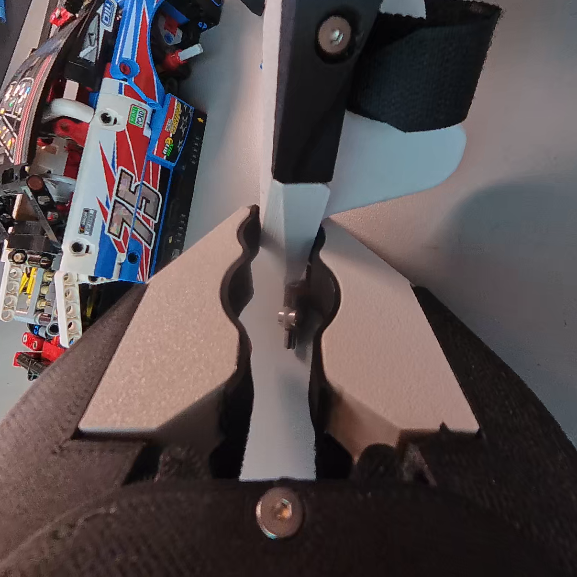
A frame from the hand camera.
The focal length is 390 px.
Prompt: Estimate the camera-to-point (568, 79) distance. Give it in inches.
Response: Approx. 4.2 inches

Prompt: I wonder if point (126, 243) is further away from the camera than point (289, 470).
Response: Yes

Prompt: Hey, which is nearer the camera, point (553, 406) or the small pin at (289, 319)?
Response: Point (553, 406)

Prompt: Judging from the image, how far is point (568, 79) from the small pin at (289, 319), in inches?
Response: Approx. 4.5 inches

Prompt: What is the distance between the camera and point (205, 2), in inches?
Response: Approx. 7.7 inches

